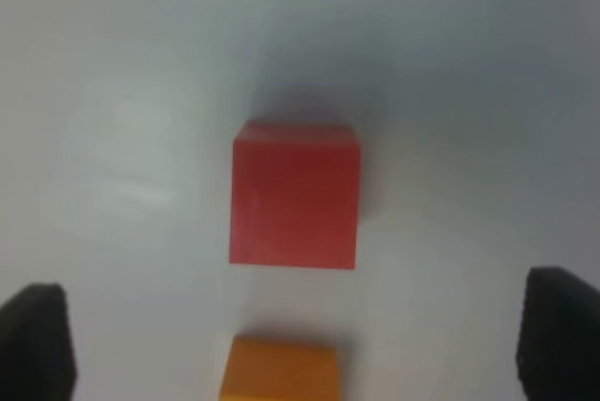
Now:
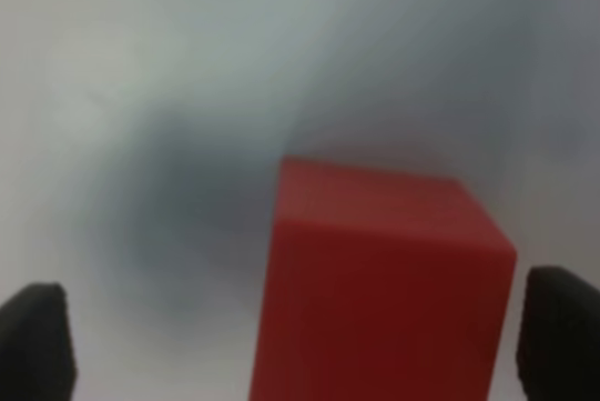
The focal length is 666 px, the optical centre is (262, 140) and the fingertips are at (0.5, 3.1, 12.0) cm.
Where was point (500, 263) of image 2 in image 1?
[356, 155]
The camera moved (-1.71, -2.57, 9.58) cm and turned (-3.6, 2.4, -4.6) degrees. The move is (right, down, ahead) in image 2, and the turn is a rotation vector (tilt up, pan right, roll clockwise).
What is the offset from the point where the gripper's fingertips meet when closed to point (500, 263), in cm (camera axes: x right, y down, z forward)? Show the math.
In image 1: (356, 155)
Lens distortion: small
Without the rotation = (356, 155) rotated by (3.6, -2.4, 4.6) degrees = (328, 120)
Shift in x = 328 - 500 = -172 px
Pixels from centre = 328 - 262 = 66 px
Depth = (focal length * move right - pixels from centre * move ahead) / shift = (666 * (-1.71) - 66 * 9.58) / (-172) = (-1138.86 - 632.28) / (-172) = -1771.14 / (-172) = 10.3 cm
Right of the camera = (x - centre x) * depth / focal length = (500 - 262) * 10.3 / 666 = 3.7 cm
Down from the camera = (y - centre y) * depth / focal length = (263 - 140) * 10.3 / 666 = 1.9 cm
Offset = (right, down, depth) - fingertips = (3.7, 1.9, 10.3) - (0.5, 3.1, 12.0) = (3.2, -1.2, -1.7) cm
Between the fingers? maybe
